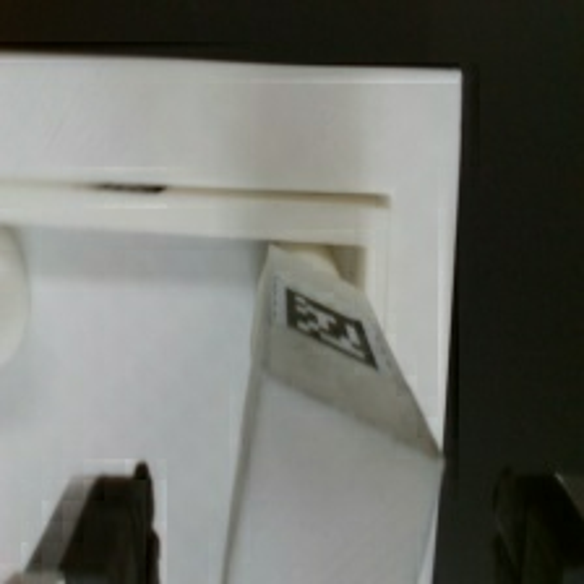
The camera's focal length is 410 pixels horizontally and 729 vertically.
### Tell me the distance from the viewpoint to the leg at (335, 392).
The depth is 69mm.

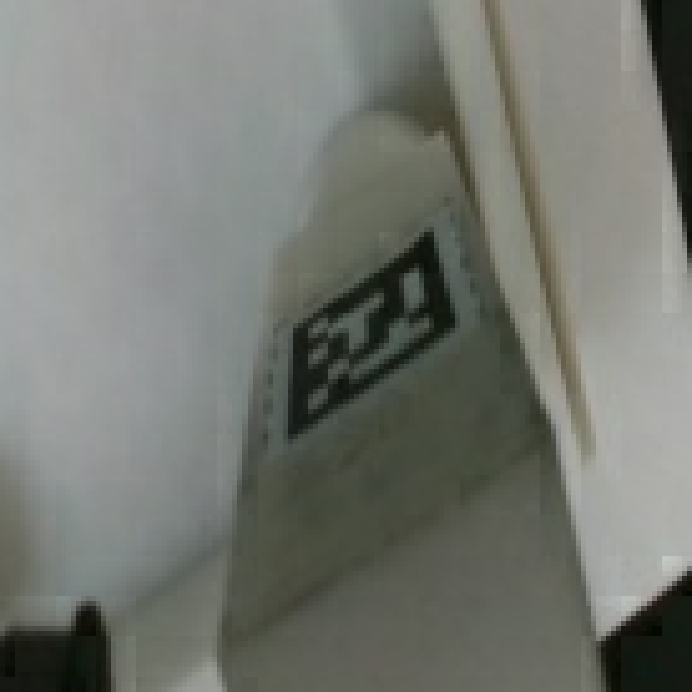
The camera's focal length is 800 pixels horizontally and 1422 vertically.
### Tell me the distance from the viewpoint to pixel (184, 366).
The depth is 156mm.

